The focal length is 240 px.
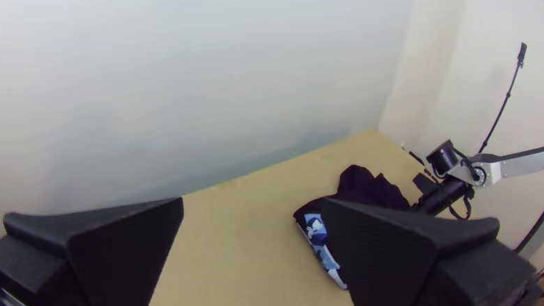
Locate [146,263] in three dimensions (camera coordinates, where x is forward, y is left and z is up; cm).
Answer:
(7.0, 4.3, -4.0)

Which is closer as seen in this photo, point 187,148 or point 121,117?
point 121,117

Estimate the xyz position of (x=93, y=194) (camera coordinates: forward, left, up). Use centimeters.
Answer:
(50.2, 47.2, -11.7)

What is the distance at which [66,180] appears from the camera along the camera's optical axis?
435mm

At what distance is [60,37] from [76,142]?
0.244 metres

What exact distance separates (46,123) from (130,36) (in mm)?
270

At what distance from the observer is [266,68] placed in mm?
586

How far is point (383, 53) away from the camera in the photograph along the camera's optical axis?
82.0 cm

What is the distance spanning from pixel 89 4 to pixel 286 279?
25.30 inches

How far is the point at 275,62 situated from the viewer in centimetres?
58.8

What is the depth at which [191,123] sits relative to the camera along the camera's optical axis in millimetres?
563

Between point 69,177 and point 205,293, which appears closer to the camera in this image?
point 205,293

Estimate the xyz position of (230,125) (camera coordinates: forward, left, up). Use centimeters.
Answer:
(63.7, 11.1, 7.3)

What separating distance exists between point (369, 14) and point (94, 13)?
78.6 cm

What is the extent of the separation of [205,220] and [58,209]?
0.444 m

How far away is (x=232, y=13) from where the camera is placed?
0.452 metres

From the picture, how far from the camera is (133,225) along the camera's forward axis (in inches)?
2.52

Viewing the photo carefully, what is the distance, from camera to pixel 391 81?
38.19 inches

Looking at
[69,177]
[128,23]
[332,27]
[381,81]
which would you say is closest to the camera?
[128,23]

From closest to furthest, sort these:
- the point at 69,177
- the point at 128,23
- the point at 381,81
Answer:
the point at 128,23
the point at 69,177
the point at 381,81

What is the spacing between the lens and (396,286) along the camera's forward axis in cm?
5.6

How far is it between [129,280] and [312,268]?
0.441 metres

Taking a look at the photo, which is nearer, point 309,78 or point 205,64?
point 205,64
